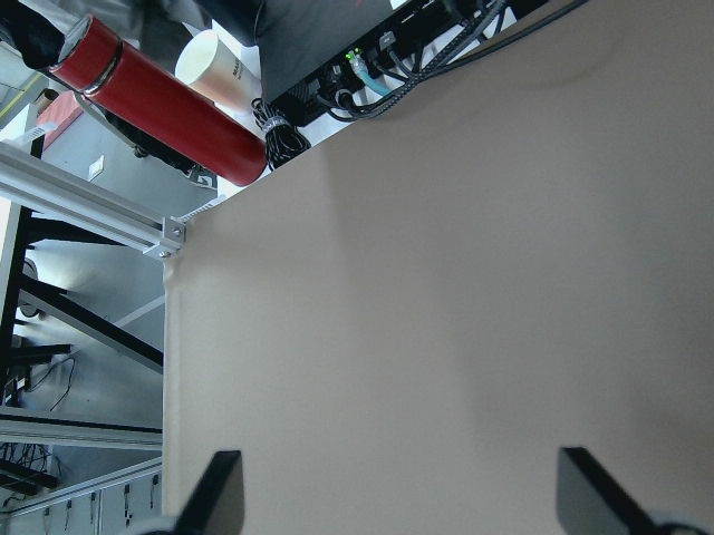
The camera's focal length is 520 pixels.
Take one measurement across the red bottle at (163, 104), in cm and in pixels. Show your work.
Real size: about 5.9 cm
Edges: (144, 131), (180, 82)
Size in the image = sqrt((180 - 144)^2 + (131 - 82)^2) = 61 px
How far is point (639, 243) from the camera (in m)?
0.283
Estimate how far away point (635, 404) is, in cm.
26.1
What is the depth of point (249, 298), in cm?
44.4
